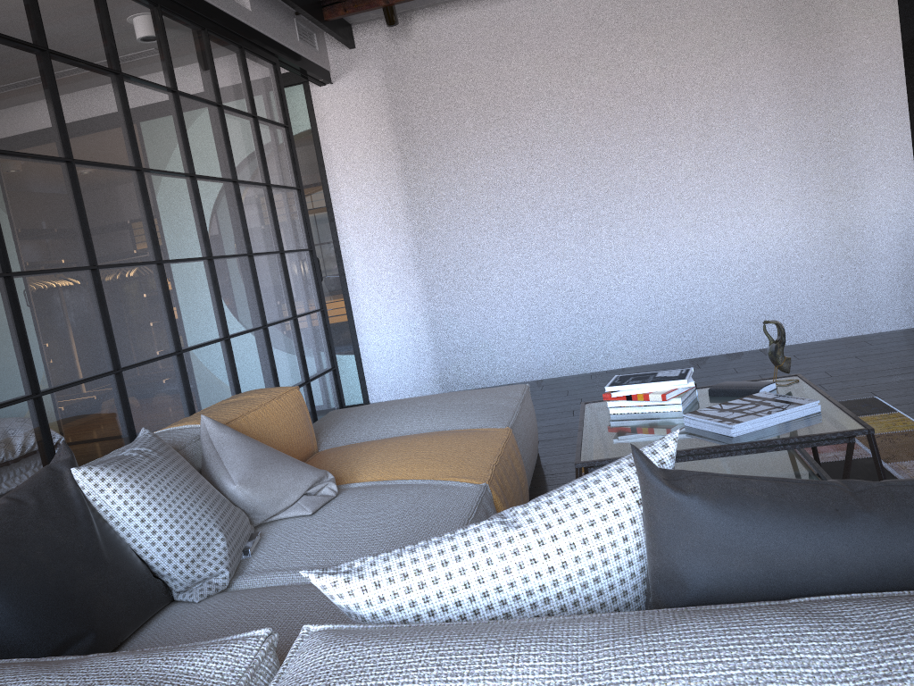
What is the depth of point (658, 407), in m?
2.653
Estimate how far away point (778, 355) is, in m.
2.595
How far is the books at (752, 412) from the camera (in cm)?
229.1
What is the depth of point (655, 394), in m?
2.647
